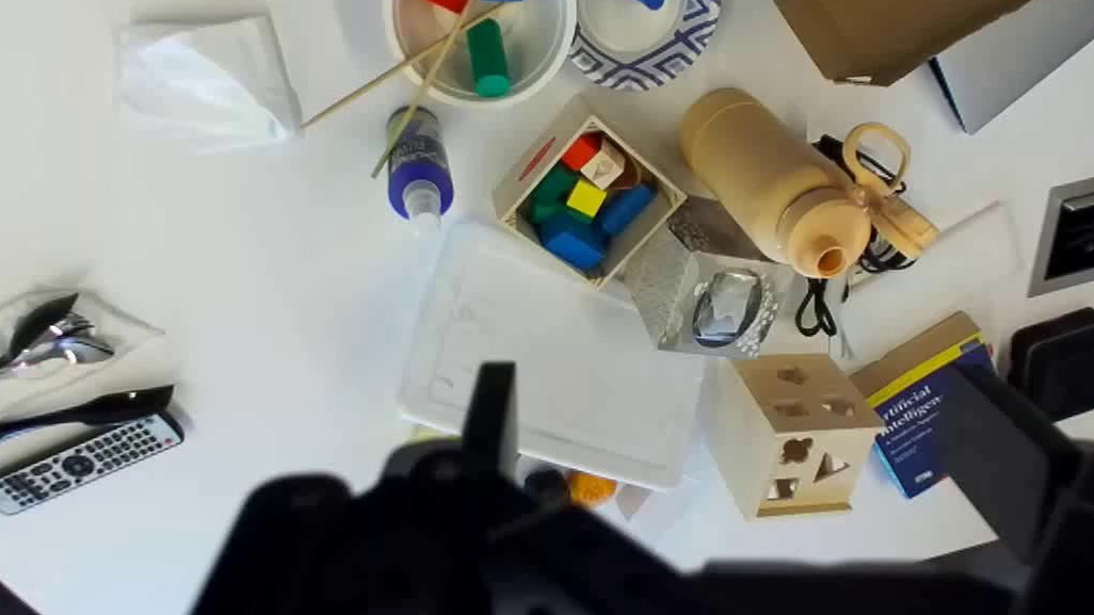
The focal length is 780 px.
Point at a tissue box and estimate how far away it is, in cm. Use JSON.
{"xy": [707, 286], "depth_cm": 73.4}
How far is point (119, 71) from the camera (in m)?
0.65
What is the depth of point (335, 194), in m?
0.75
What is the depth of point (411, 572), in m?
0.12
